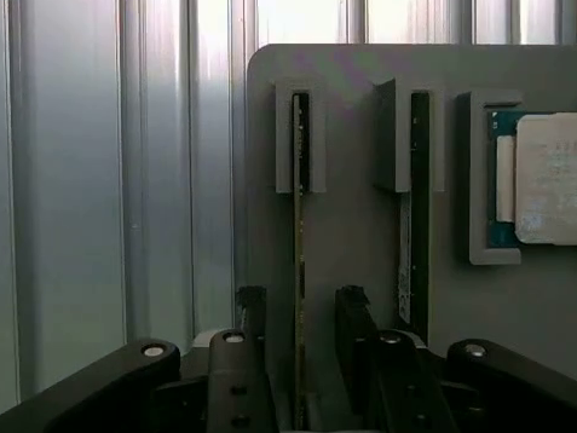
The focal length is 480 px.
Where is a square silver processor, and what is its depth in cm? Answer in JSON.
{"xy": [575, 161], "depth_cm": 15.5}
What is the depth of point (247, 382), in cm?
8.7
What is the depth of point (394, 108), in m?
0.147
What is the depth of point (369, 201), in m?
0.168
